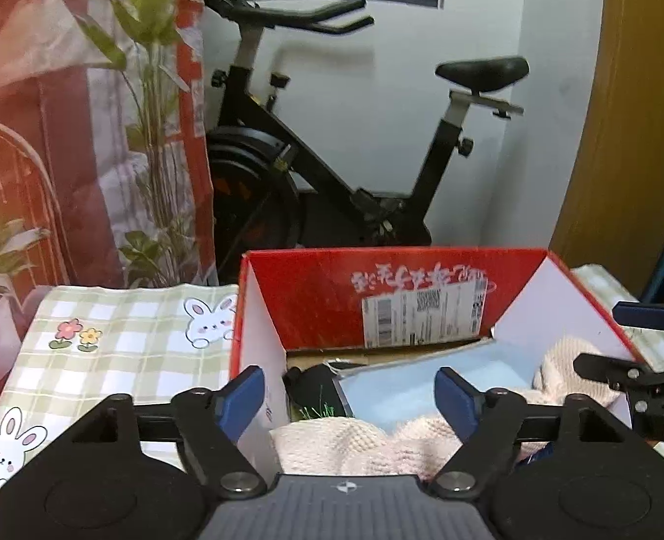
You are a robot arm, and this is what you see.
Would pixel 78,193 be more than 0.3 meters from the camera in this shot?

yes

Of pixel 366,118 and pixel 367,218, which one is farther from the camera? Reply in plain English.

pixel 366,118

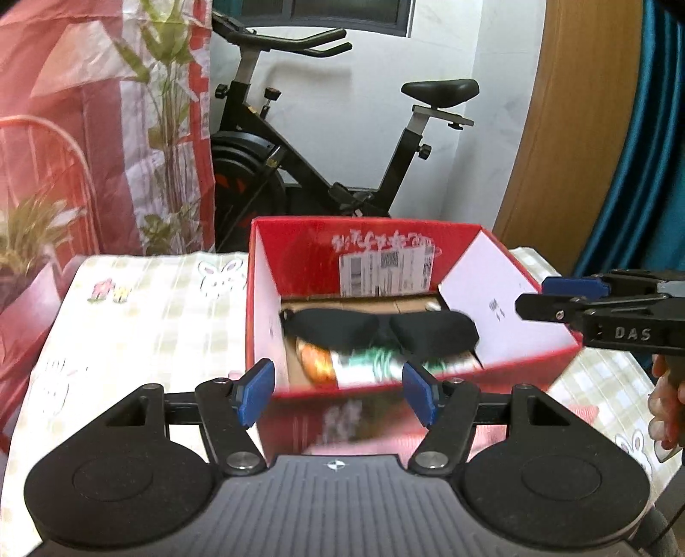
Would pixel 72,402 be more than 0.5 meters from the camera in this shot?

no

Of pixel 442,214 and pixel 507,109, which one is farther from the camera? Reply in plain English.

pixel 442,214

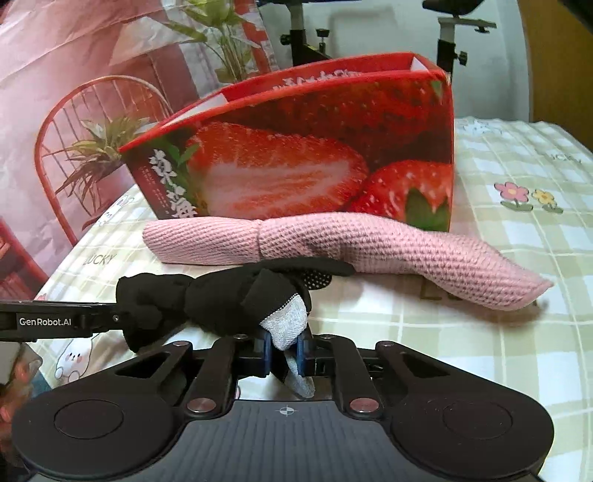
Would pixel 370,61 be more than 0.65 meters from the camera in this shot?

no

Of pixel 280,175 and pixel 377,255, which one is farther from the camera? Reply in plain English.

pixel 280,175

